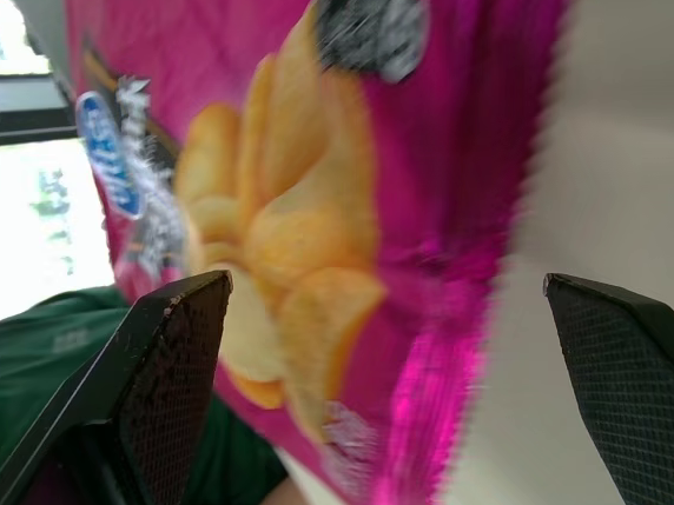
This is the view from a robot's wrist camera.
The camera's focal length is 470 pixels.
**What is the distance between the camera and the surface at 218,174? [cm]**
Around 13 centimetres.

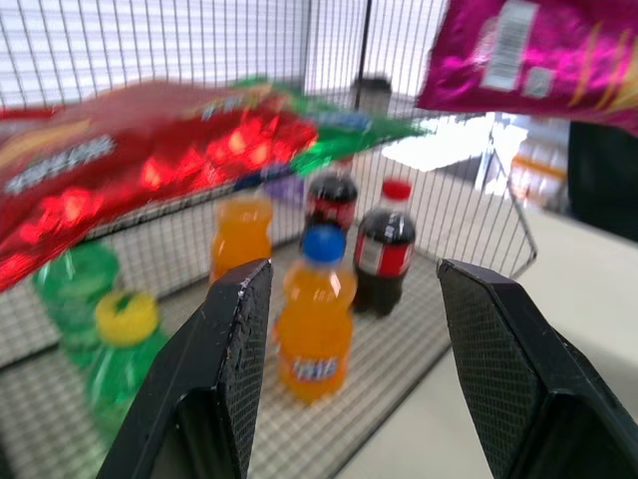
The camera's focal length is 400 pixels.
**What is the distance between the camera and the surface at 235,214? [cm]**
Around 36 centimetres.

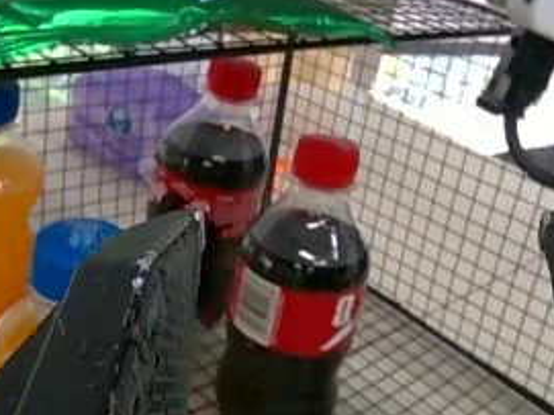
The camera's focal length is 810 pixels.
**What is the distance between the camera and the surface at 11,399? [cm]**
Around 7 centimetres.

